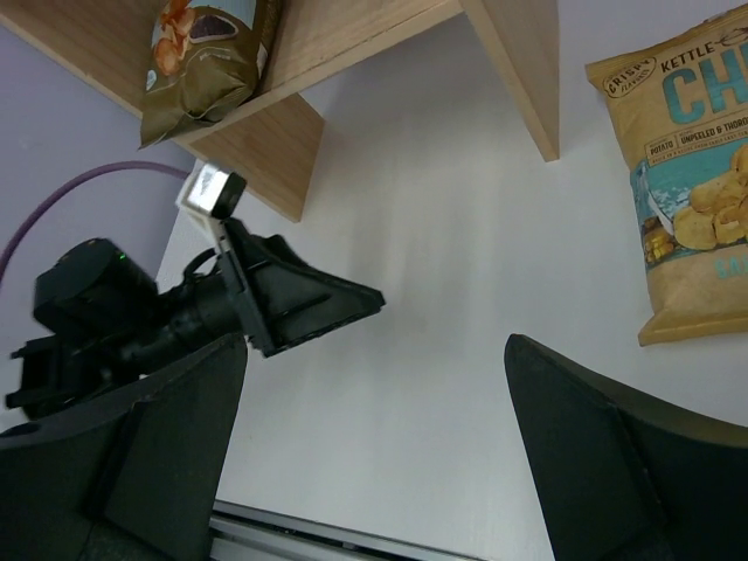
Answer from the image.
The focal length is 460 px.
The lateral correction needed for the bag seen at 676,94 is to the right.
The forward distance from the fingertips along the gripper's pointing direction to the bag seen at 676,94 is 265 mm.
